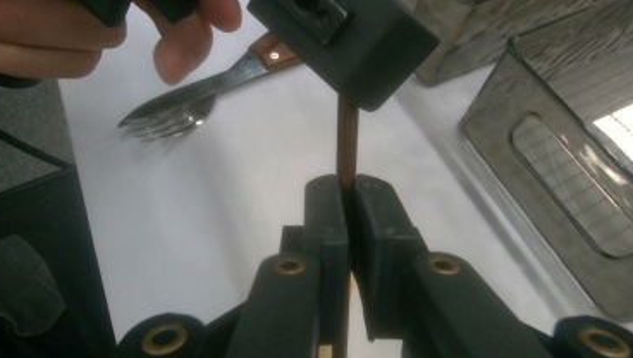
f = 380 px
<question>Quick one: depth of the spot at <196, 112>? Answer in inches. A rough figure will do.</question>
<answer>About 10in</answer>
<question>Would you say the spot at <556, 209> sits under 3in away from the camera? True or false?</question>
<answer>False</answer>
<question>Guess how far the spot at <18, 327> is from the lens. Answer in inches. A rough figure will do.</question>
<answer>About 10in</answer>
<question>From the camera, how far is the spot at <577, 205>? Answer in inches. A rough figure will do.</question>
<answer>About 9in</answer>
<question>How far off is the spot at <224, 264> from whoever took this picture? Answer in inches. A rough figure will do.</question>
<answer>About 8in</answer>
